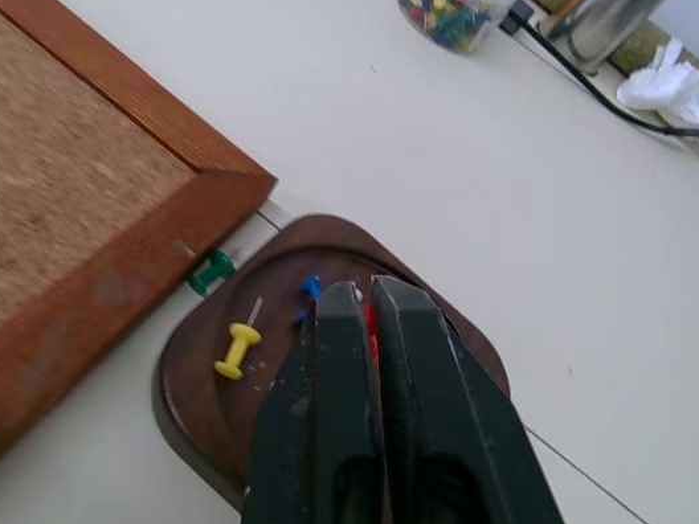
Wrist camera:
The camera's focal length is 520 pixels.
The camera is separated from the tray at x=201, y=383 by 12.4 cm.
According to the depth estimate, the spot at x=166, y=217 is 14.5 cm from the camera.
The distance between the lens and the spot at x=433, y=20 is 33.3 cm.
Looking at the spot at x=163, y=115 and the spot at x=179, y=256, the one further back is the spot at x=163, y=115.
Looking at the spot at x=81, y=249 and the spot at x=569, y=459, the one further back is the spot at x=569, y=459.
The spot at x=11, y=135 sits 13.4 cm from the camera.
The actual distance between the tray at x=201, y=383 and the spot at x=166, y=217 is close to 4.9 cm.
